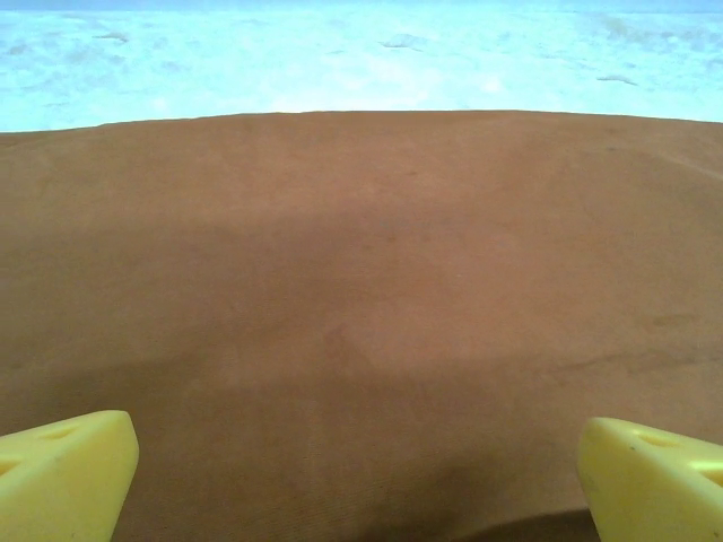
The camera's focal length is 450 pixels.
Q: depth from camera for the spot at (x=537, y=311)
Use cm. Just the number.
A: 17.8
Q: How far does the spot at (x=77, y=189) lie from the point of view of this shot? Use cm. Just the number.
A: 20.3
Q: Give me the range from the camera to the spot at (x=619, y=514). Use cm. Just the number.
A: 8.2
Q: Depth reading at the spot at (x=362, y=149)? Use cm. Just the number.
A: 23.1
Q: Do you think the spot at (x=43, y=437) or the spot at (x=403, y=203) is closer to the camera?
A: spot at (x=43, y=437)
